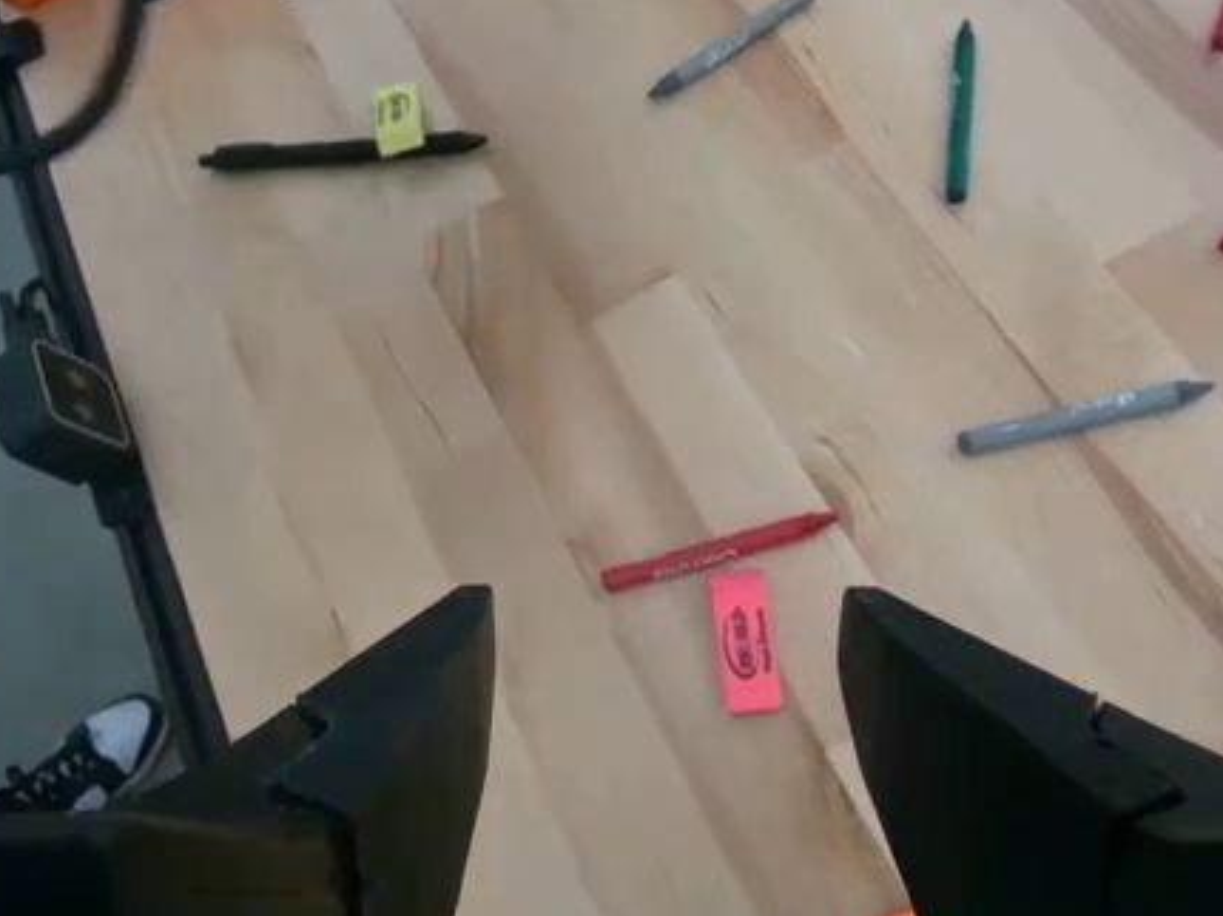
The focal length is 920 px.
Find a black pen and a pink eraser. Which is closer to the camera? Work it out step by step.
Black pen: pixel (240, 157), depth ≈ 44.5 cm
Pink eraser: pixel (740, 587), depth ≈ 32.9 cm
Comparison: 32.9 < 44.5
Closer: pink eraser
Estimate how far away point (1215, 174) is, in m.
0.352
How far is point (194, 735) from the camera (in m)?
0.355
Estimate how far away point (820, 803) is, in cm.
30.6
